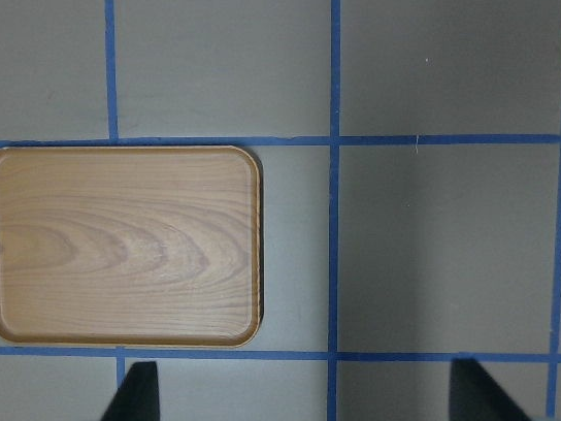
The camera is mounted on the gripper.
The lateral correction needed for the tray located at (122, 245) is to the left.
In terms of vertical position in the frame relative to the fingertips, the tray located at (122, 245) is further up.
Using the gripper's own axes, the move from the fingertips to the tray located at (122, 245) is 171 mm left, 33 mm down and 373 mm forward.
